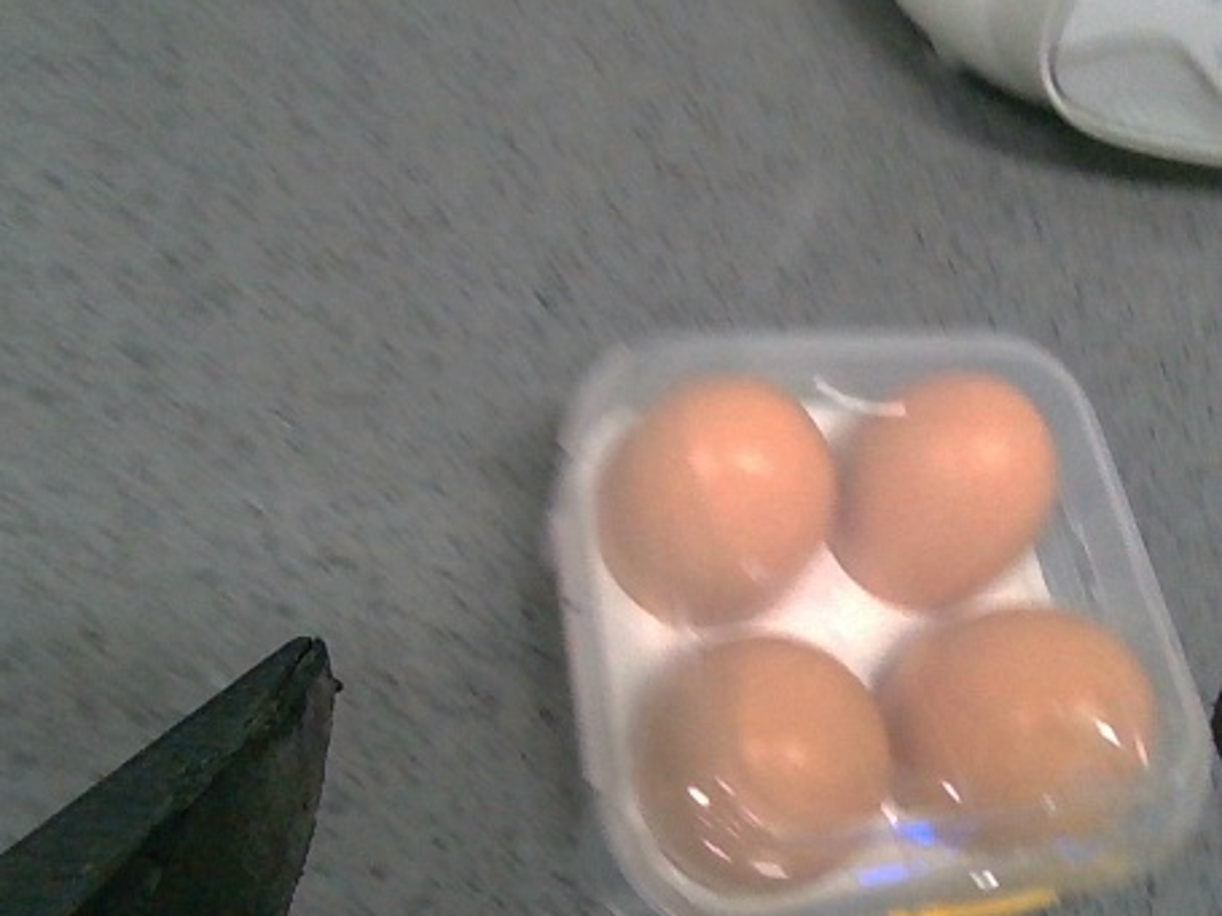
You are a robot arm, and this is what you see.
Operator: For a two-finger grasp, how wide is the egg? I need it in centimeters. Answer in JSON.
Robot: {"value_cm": 3.7}
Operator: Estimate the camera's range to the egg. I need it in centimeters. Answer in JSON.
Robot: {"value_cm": 17.4}
